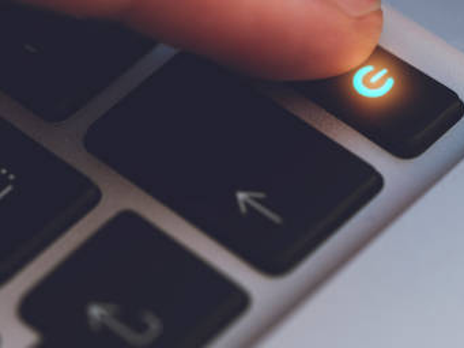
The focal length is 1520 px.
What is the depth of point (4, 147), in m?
0.139
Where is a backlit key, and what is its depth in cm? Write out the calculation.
Location: (389, 103)
Edge pixels: (297, 83), (456, 121)
Apparent size = sqrt((456 - 297)^2 + (121 - 83)^2) = 163 px
Physical size: about 1.5 cm
Distance from the camera = focal length * physical size / apparent size = 1520 * 1.5 / 163 = 14.0 cm
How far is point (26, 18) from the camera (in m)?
0.149
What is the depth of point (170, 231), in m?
0.134
